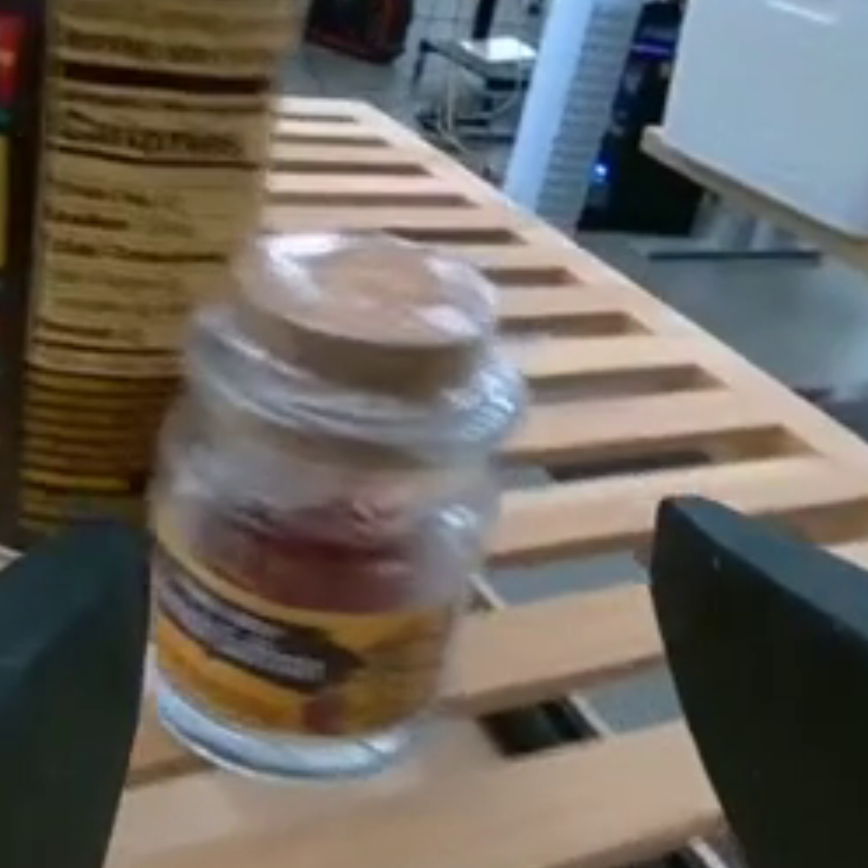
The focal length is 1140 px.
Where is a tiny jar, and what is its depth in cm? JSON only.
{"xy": [323, 498], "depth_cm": 11.8}
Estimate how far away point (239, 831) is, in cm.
12.9
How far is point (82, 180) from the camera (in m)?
0.139
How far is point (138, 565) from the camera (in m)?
0.098
